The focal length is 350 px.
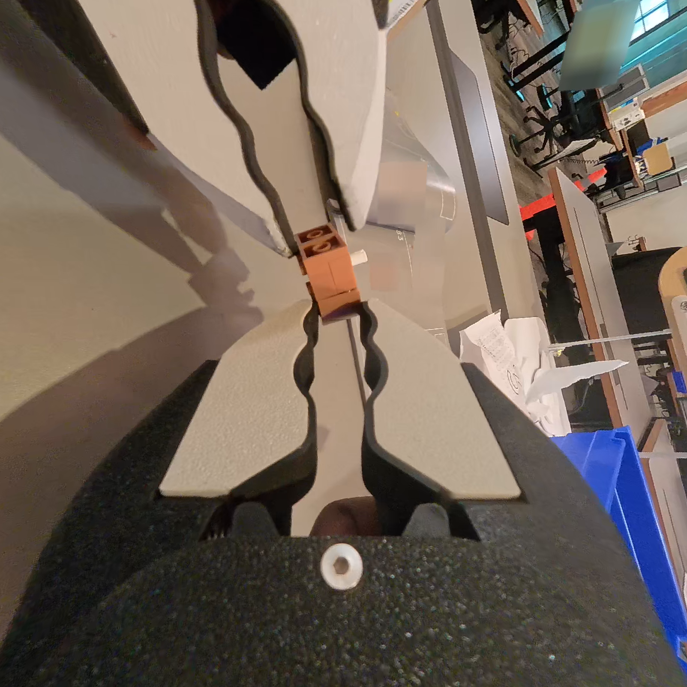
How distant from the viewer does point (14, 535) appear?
11.8cm

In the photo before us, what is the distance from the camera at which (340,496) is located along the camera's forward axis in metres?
0.215

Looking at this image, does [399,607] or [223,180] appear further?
[223,180]

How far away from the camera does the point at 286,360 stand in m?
0.094

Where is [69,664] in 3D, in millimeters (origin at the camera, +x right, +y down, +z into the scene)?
(-32, 37, 42)

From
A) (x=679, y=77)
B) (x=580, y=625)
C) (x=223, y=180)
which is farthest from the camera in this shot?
(x=679, y=77)

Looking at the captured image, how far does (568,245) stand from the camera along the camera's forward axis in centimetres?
142.5

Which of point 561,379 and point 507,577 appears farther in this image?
point 561,379

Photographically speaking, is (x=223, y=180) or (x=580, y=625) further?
(x=223, y=180)

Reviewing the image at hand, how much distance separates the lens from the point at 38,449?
0.411ft

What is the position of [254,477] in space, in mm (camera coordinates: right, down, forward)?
(-17, 25, 66)

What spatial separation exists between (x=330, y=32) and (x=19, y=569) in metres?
0.191

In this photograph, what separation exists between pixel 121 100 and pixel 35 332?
9.2 centimetres

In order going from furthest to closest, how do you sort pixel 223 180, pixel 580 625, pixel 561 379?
pixel 561 379, pixel 223 180, pixel 580 625

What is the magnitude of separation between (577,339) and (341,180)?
2.005 meters

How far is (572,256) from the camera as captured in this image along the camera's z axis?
1.420 metres

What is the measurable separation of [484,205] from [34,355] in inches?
19.39

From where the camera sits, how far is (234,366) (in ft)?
0.302

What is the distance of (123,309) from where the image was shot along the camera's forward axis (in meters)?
0.150

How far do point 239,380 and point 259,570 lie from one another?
0.046 metres

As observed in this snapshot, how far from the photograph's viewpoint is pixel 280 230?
4.52 inches

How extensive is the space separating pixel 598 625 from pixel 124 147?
223 mm

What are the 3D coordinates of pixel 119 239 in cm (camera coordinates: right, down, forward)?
(-10.1, -4.8, 15.3)
